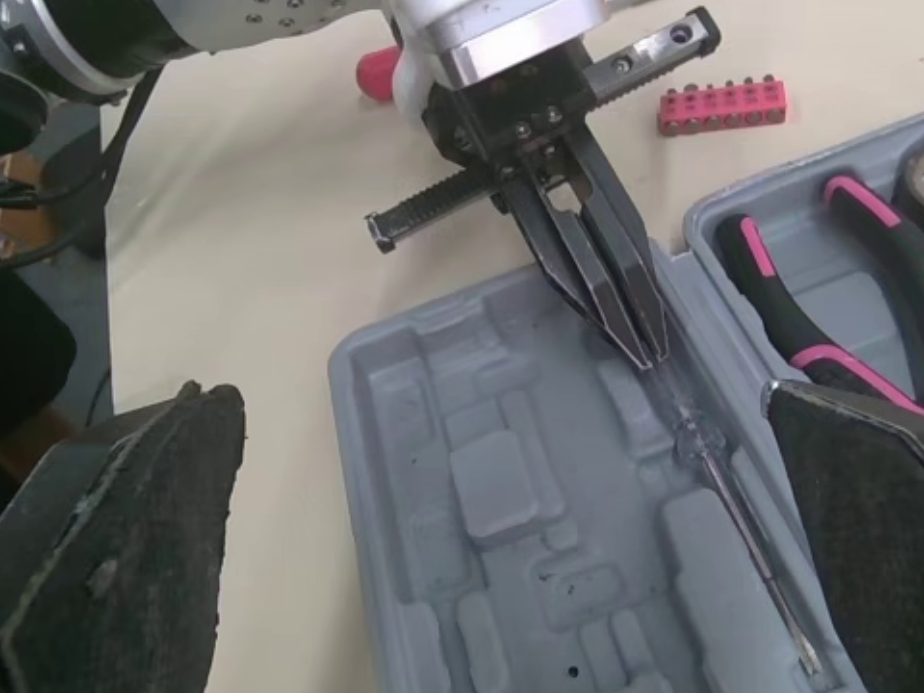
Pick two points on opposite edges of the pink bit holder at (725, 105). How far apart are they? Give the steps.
Actual span ≈ 4.9 cm
Opposite edges: (657, 113), (787, 98)
Span in the image = sqrt((787 - 657)^2 + (113 - 98)^2) = 131 px
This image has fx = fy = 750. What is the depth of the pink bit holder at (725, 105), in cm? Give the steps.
Distance from the camera = focal length * actual span / span in the image = 750 * 4.9 / 131 = 28.1 cm
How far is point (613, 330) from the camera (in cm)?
22.6
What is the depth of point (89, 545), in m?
0.060
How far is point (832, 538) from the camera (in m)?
0.085
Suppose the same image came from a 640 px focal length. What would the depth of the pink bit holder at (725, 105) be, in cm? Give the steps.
Distance from the camera = focal length * actual span / span in the image = 640 * 4.9 / 131 = 23.9 cm
